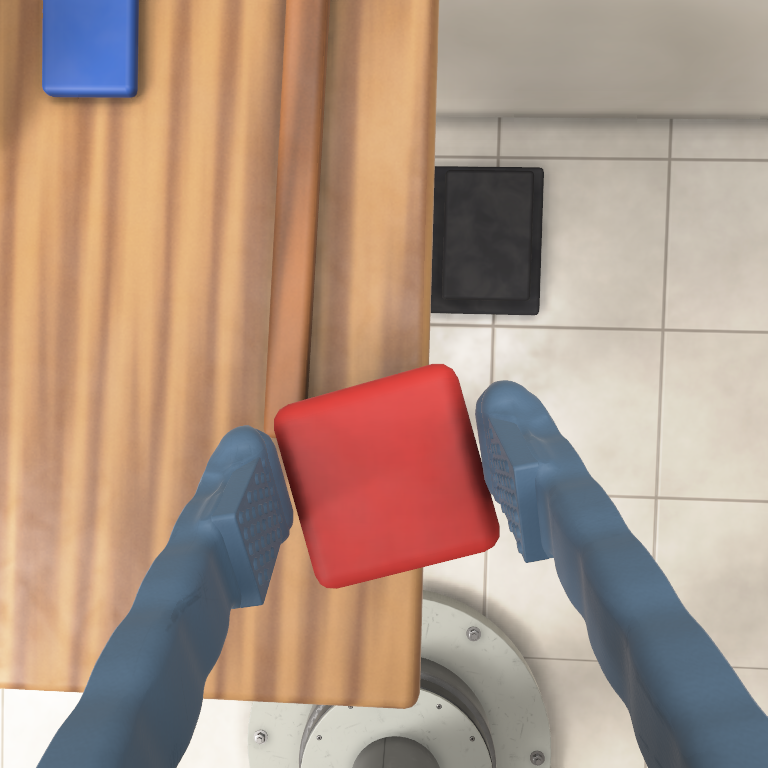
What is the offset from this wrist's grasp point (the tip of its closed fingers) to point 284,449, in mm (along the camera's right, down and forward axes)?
(-27, -3, 4)

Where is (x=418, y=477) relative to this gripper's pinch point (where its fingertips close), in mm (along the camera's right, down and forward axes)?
(10, 5, 0)

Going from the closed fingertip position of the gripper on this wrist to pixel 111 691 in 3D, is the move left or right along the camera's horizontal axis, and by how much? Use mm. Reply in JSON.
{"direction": "left", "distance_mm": 42}

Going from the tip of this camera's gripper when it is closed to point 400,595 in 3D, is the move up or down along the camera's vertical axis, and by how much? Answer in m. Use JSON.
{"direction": "down", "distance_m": 0.116}

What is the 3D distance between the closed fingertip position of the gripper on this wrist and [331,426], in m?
0.017

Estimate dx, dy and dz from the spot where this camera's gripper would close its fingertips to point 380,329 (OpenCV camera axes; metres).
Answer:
(-0.002, -0.056, 0.233)

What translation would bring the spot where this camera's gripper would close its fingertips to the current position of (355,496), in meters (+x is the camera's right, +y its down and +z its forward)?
(-0.007, 0.010, 0.002)

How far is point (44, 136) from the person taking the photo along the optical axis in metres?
0.415

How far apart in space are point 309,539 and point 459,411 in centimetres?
5.5

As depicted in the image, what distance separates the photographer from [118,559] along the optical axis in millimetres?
421

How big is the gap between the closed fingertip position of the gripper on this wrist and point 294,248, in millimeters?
245

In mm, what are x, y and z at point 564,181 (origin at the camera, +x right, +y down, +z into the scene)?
(320, -359, 1135)

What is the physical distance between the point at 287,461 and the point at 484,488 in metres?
0.055

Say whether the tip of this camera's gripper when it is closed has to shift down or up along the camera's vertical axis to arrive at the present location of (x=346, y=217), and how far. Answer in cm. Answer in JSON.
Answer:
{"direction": "up", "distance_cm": 12.7}

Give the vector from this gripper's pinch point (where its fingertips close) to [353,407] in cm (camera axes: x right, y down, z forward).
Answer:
(-0.8, -1.4, 0.1)

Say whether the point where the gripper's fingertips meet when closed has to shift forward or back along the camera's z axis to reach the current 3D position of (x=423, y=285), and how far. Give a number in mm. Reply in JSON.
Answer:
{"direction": "forward", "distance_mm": 232}

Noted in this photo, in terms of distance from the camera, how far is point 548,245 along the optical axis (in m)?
1.139

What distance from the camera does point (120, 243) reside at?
415 millimetres

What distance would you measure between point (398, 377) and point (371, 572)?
0.055m

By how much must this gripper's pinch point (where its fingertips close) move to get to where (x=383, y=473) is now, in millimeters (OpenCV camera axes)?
(1, 4, 1)
